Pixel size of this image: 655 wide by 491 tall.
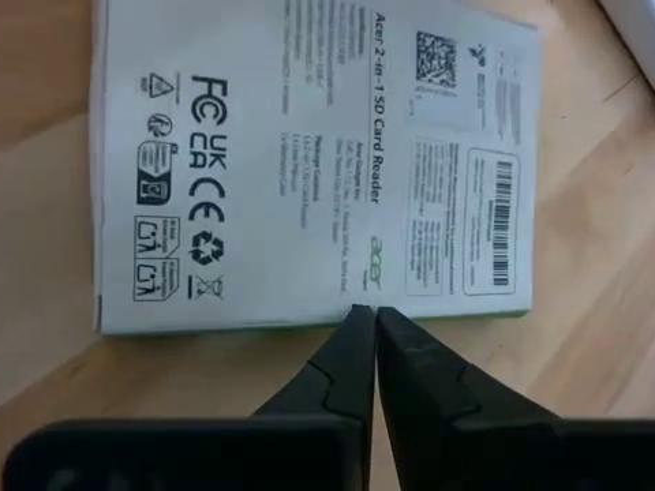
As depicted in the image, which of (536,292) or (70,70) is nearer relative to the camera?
(70,70)

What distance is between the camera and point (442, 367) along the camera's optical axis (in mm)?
72

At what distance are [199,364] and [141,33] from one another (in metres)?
0.077

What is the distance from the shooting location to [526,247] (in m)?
0.131

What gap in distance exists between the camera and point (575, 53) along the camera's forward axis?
18.1 centimetres

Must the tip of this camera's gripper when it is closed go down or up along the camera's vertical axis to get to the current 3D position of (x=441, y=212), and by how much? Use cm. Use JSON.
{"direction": "up", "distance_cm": 2.9}

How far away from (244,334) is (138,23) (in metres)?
0.076

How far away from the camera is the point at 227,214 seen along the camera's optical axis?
98 millimetres

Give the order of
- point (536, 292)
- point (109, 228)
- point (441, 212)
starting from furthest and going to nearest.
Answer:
point (536, 292) → point (441, 212) → point (109, 228)

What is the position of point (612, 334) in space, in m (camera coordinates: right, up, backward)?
(0.110, -0.034, -0.167)

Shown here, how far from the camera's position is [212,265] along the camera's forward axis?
0.318 ft

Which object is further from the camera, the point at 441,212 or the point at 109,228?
the point at 441,212

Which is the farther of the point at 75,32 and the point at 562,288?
the point at 562,288

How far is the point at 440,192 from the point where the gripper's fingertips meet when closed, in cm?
3.9

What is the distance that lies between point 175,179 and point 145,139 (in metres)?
0.010

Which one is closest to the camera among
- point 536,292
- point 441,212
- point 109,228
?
point 109,228

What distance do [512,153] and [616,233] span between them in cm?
8.5

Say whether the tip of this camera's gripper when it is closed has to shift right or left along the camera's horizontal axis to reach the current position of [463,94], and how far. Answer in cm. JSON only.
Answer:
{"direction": "right", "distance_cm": 2.4}

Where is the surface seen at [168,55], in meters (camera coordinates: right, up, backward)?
(-0.034, 0.041, -0.095)

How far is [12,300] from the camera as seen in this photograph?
95 millimetres

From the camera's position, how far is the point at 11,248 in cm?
9.6

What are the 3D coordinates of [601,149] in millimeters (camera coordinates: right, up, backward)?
(113, 40, -180)

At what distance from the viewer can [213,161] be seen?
0.097 metres

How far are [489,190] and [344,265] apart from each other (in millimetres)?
48

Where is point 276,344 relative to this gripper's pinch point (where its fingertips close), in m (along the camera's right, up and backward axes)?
(-0.026, -0.007, -0.010)

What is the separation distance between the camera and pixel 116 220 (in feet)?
0.302

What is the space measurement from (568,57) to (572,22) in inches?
0.69
